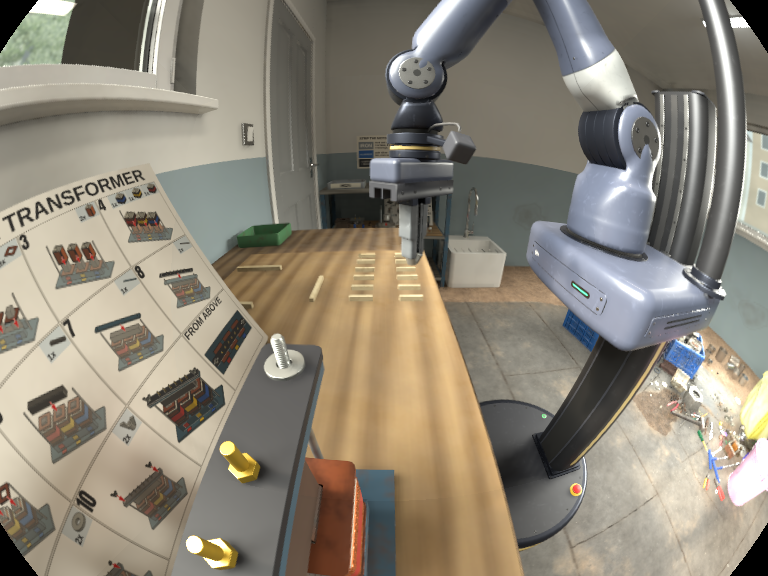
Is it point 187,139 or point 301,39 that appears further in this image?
point 301,39

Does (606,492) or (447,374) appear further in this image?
(606,492)

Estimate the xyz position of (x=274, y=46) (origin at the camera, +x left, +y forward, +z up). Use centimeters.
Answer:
(51.1, 83.4, 112.6)

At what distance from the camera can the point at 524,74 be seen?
175.6 centimetres

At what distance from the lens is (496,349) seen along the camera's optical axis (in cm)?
155.3

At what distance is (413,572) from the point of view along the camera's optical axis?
11.6 centimetres

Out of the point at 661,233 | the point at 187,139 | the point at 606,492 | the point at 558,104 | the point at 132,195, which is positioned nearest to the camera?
the point at 132,195

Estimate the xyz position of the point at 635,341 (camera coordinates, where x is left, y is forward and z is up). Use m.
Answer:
(-0.277, 0.203, -0.059)

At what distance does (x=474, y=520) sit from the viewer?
151mm

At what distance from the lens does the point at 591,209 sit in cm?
29.0

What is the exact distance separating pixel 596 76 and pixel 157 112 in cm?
79.9

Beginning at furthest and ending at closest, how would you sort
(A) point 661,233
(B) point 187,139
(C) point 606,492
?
(C) point 606,492
(B) point 187,139
(A) point 661,233

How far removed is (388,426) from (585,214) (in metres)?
0.375

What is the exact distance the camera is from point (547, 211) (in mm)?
2407

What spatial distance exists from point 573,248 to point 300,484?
0.372 metres

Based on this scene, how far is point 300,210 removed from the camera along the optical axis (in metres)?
1.555

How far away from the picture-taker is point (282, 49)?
930 mm

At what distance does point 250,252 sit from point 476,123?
2262 millimetres

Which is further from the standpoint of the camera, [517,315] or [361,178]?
[361,178]

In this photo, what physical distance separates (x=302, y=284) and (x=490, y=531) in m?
0.487

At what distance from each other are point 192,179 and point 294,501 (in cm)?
76.4

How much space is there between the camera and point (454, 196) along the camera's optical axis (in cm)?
237.3

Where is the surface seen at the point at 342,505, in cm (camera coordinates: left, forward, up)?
(1.8, 9.0, -9.4)
